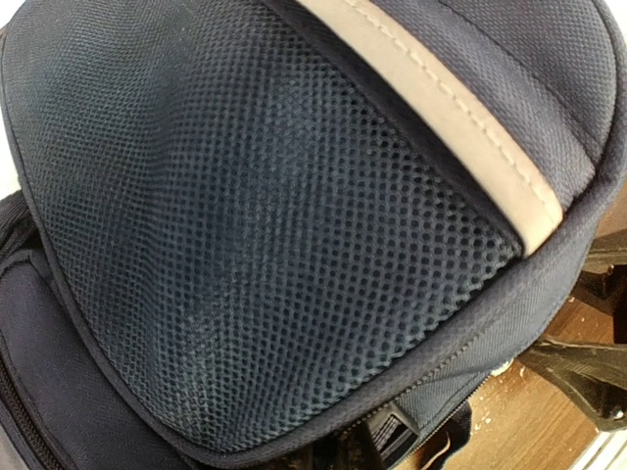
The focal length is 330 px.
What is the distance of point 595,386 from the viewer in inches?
4.22

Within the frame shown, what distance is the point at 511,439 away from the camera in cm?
17.0

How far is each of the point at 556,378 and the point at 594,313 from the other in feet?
0.436

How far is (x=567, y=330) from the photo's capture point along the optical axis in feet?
0.613

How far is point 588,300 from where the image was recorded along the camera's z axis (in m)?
0.149

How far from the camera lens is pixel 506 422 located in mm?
173

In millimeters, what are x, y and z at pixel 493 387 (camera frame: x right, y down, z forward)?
(109, 90, 177)

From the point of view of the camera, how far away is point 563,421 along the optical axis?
0.573ft

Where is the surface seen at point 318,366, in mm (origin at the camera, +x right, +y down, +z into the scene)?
(-1, 24, 63)

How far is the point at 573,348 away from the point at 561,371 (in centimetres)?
1.5

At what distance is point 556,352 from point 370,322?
97 mm

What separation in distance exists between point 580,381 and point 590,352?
0.079 feet

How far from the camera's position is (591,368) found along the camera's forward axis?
0.317 feet

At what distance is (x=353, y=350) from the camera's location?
0.204 ft

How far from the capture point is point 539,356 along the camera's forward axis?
112 mm

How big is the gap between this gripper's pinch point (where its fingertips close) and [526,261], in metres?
0.073

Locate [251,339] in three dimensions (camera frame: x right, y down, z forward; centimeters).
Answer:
(-1.5, 2.0, 6.7)

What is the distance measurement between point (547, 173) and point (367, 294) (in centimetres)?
4.3

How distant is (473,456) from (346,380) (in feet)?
0.581

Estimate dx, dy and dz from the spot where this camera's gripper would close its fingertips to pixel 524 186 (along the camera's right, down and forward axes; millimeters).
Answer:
(37, -64, -40)
